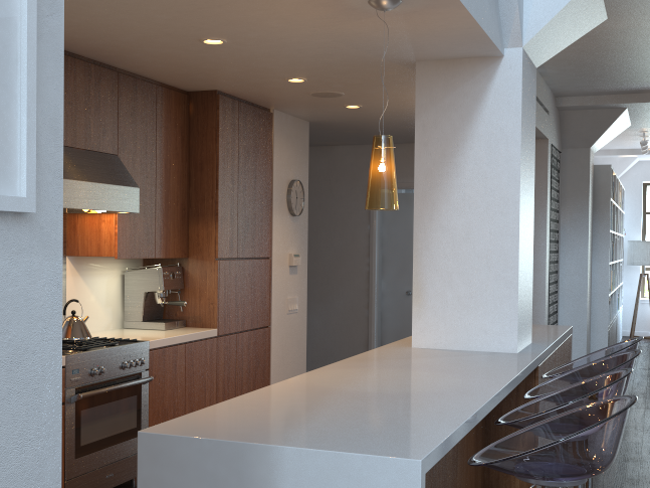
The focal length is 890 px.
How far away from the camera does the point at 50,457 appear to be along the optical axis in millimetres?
1279

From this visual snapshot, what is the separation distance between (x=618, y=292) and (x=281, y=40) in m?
10.1

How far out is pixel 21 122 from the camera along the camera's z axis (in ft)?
3.94

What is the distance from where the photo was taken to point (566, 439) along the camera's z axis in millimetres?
2383

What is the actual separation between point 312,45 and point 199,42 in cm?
60

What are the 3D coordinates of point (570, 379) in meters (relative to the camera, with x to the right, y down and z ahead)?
(1.11, 0.62, 4.05)

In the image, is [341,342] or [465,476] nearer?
[465,476]

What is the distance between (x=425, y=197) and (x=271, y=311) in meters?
2.25

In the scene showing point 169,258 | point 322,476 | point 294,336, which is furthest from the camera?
point 294,336

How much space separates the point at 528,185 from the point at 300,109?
7.58 feet

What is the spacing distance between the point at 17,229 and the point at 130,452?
13.6 ft

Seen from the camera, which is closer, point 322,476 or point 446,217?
point 322,476

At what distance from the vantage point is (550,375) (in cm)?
451

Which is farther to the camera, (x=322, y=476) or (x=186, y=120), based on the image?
(x=186, y=120)

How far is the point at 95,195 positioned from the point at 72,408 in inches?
45.7

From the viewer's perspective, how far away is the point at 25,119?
47.3 inches

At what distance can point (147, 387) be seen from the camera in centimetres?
527

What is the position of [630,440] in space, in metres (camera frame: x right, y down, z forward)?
(2.31, 1.48, 6.75)

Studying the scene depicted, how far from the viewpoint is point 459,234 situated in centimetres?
505

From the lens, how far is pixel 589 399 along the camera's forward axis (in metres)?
3.01

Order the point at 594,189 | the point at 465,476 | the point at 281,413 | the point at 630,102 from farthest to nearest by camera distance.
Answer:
the point at 594,189
the point at 630,102
the point at 465,476
the point at 281,413

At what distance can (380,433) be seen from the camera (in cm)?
277

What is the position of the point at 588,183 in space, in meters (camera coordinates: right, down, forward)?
(2.88, -0.66, 9.82)
